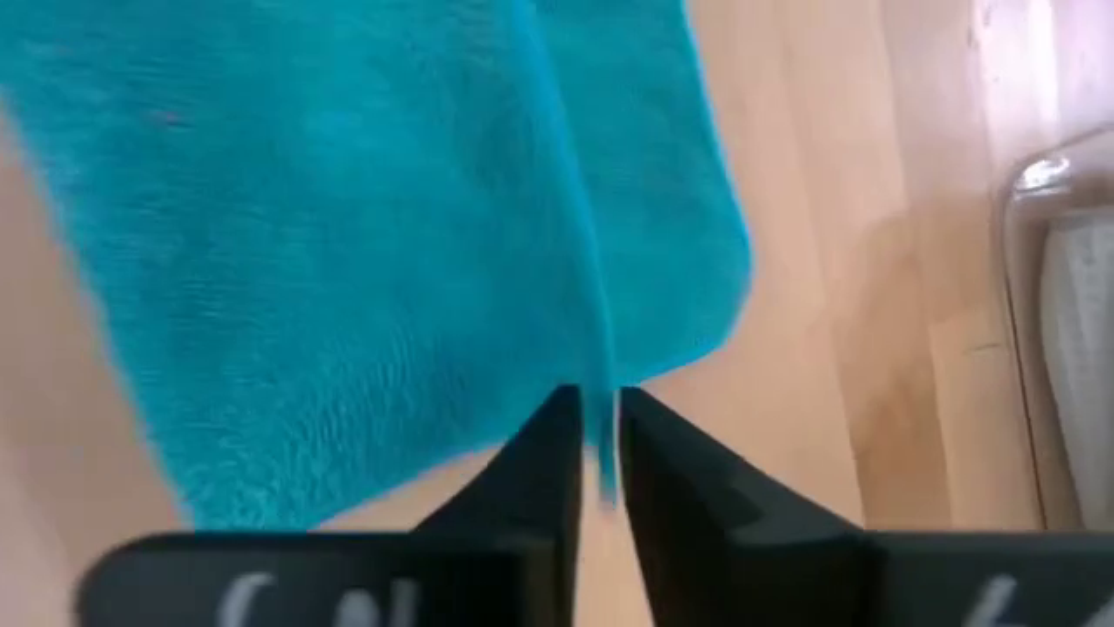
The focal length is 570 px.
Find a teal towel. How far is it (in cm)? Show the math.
Pixel: (389, 192)
Edge pixels: (80, 263), (749, 263)
Span in pixels = 749 − 80 = 669 px
Physical span ≈ 18.4 cm
Distance from the camera = focal length × physical span ÷ span in pixels = 570 × 18.4 ÷ 669 = 15.7 cm
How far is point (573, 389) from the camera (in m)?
0.104
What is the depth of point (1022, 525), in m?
0.260
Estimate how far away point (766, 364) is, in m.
0.200
